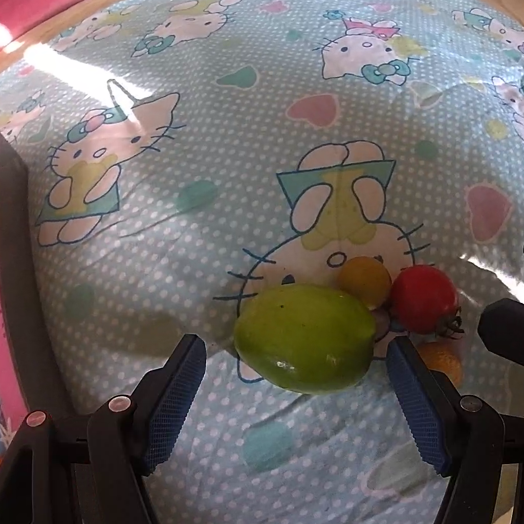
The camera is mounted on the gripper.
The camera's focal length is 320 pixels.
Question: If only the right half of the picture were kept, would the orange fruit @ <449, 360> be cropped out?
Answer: no

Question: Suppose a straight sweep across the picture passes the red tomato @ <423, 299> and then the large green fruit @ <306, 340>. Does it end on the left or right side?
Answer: left

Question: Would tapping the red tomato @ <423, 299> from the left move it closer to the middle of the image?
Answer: no

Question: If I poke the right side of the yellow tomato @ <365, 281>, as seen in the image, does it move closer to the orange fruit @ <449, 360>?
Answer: no

